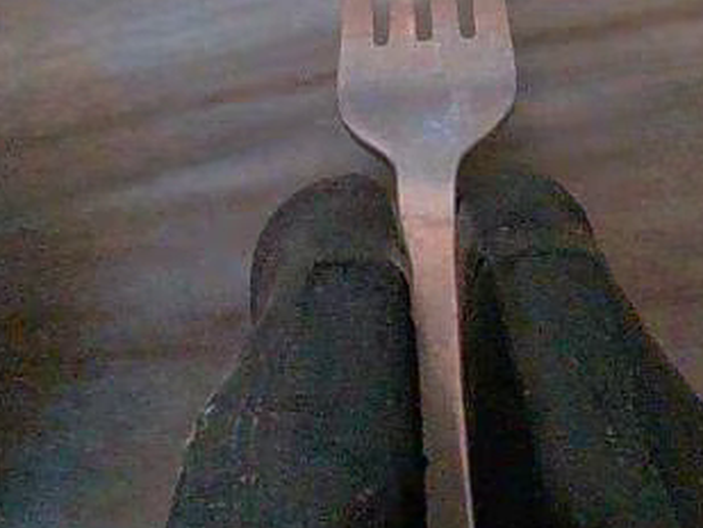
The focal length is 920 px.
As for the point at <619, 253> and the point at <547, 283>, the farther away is the point at <619, 253>.
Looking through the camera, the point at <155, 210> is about 4.8 inches away.
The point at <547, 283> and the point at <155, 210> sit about 2.5 inches from each other.
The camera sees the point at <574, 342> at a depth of 2.8 inches.
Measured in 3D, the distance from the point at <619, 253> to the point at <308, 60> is 2.2 inches.
